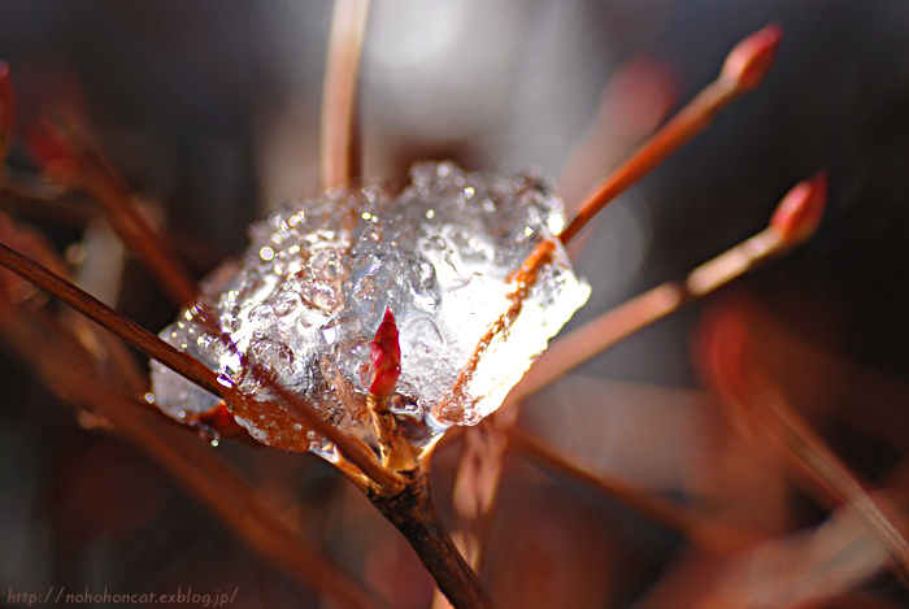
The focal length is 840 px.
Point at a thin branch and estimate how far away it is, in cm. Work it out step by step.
Pixel: (679, 294)
Endpoints: (508, 397), (825, 200)
Size in pixels = √((825 − 508)² + (397 − 200)²) = 373 px
Actual size ≈ 3.6 cm
Distance from the camera = focal length × actual size ÷ size in pixels = 840 × 3.6 ÷ 373 = 8.1 cm
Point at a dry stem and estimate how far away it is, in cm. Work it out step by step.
Pixel: (686, 121)
Endpoints: (559, 238), (782, 33)
Size in pixels = √((782 − 559)² + (238 − 33)²) = 303 px
Actual size ≈ 2.6 cm
Distance from the camera = focal length × actual size ÷ size in pixels = 840 × 2.6 ÷ 303 = 7.2 cm
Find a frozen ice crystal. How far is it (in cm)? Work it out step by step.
Pixel: (374, 272)
Endpoints: (152, 365), (565, 256)
Size in pixels = √((565 − 152)² + (365 − 256)²) = 427 px
Actual size ≈ 3.3 cm
Distance from the camera = focal length × actual size ÷ size in pixels = 840 × 3.3 ÷ 427 = 6.5 cm
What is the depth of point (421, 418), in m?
0.062
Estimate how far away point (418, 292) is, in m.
0.064
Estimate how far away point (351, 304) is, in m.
0.064
